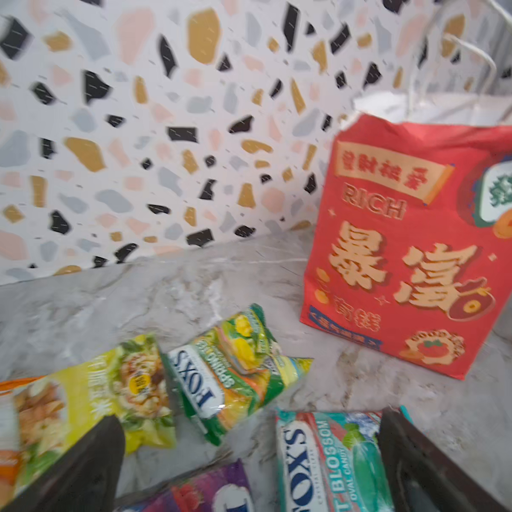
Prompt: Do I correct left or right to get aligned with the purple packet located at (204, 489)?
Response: left

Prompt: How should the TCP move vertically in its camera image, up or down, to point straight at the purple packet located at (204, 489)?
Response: down

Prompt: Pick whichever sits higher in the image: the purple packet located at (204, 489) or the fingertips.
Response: the fingertips

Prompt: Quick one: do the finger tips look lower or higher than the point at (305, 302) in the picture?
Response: lower

